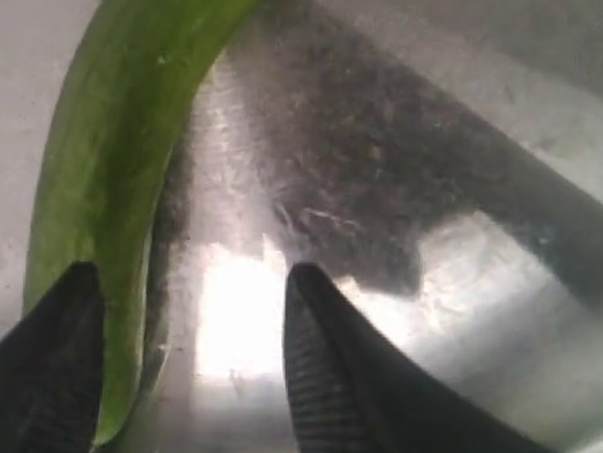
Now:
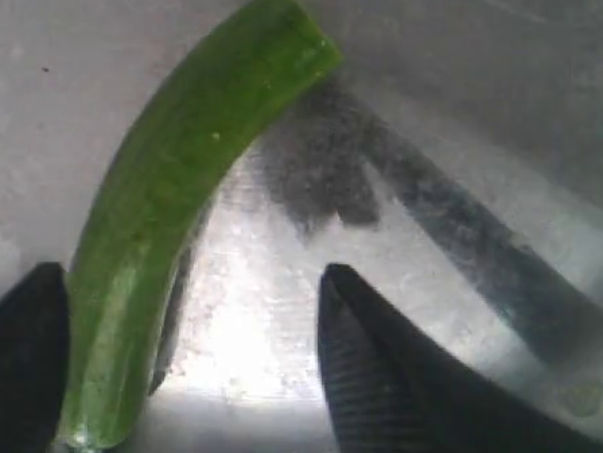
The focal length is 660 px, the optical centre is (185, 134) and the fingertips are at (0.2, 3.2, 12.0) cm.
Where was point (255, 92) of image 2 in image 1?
[198, 0]
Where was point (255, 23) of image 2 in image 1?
out of view
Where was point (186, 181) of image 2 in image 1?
[135, 123]
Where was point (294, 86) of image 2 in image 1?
out of view
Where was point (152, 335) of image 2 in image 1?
[133, 308]
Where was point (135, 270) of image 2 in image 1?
[93, 235]
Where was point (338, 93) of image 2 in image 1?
out of view
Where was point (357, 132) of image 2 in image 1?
[339, 42]
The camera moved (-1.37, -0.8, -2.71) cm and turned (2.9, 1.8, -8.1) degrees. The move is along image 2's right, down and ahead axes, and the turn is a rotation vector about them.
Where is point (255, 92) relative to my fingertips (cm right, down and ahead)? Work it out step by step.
In image 1: (198, 0)
Lens distortion: small
With the camera's turn undone = (198, 0) rotated by (-2.9, -1.8, 8.1) degrees = (194, 36)
Disparity in x = 194 - 255 = -61 px
Pixels from centre = 194 - 185 = 9 px
Depth = (focal length × move right - pixels from centre × move ahead) / disparity = (660 × (-1.37) - 9 × (-2.71)) / (-61) = (-904.2 - (-24.39)) / (-61) = -879.81 / (-61) = 14.4 cm
Right of the camera = (x - centre x) × depth / focal length = (255 - 185) × 14.4 / 660 = 1.5 cm
Down from the camera = (y - centre y) × depth / focal length = (92 - 134) × 14.4 / 660 = -0.9 cm
From the fingertips = (right, down, depth) - fingertips = (1.5, -0.9, 14.4) - (0.2, 3.2, 12.0) = (1.3, -4.1, 2.4) cm
Is that point where the fingertips would close? no
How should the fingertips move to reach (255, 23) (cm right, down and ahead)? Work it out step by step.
In image 1: out of view, so can't triangulate
Depth ≈ 14.8 cm
Right of the camera = (x - centre x) × depth / focal length = (255 - 185) × 14.8 / 660 = 1.6 cm
Down from the camera = (y - centre y) × depth / focal length = (23 - 134) × 14.8 / 660 = -2.5 cm
From the fingertips = (right, down, depth) - fingertips = (1.6, -2.5, 14.8) - (0.2, 3.2, 12.0) = (1.4, -5.7, 2.8) cm
Is that point where the fingertips would close? no
